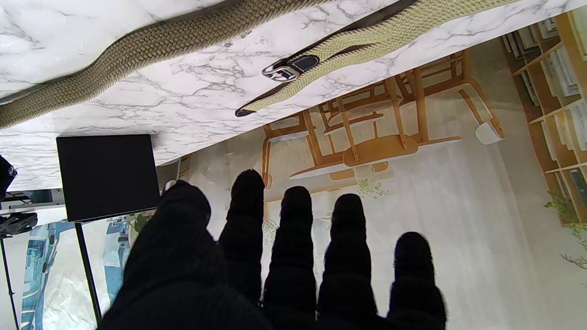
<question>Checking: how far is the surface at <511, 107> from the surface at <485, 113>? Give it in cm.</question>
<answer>5.0 cm.</answer>
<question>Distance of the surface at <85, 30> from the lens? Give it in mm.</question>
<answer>210 mm.</answer>
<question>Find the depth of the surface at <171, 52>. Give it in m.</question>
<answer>0.233 m.</answer>
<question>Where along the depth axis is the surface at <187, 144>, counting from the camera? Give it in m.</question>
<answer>0.630 m.</answer>
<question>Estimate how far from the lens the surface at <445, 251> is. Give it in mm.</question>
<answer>556 mm.</answer>
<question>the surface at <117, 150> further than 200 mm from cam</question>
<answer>Yes.</answer>
